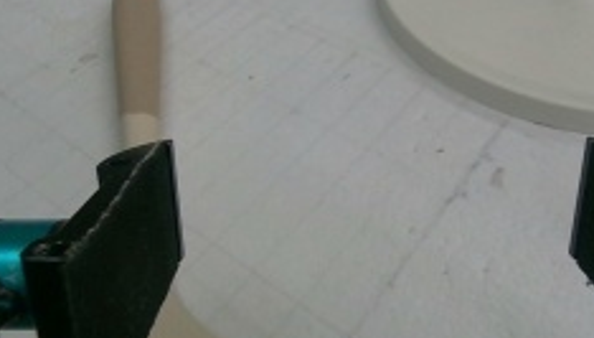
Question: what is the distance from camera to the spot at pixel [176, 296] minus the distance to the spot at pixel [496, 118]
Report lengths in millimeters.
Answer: About -46 mm.

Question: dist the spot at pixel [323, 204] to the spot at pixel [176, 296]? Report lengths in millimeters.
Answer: About 61 mm, straight-line.

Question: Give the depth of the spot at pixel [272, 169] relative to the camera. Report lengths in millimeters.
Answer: Around 216 mm.

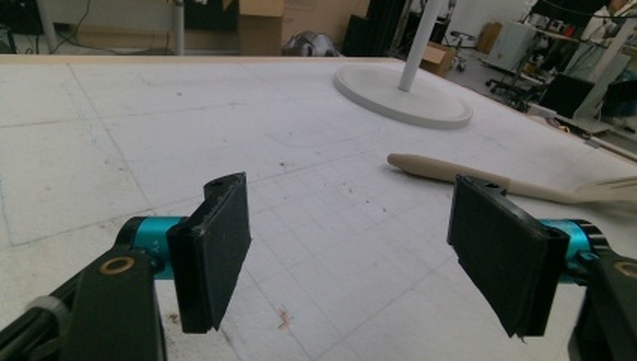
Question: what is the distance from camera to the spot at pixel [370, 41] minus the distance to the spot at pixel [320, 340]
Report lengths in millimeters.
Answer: About 2515 mm.

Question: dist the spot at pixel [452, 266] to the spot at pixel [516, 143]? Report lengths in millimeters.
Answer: About 302 mm, straight-line.

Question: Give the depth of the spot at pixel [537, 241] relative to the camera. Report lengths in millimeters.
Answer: Around 66 mm.

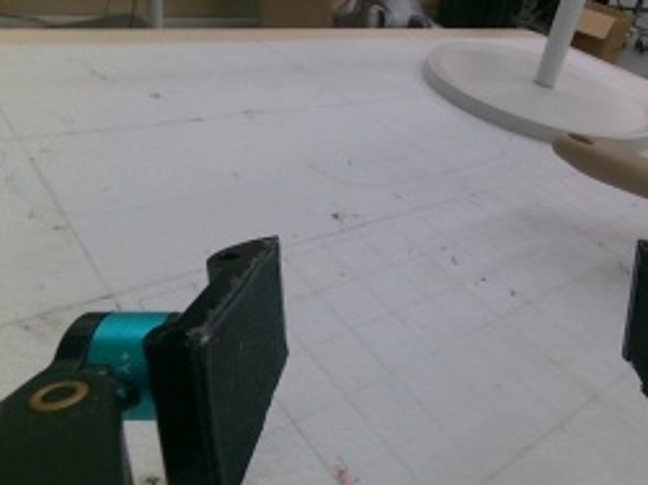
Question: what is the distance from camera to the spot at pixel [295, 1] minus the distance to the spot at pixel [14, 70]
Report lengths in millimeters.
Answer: About 1736 mm.

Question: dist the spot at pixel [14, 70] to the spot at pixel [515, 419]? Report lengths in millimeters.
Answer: About 331 mm, straight-line.

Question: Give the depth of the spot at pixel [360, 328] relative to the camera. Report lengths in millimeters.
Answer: Around 203 mm.

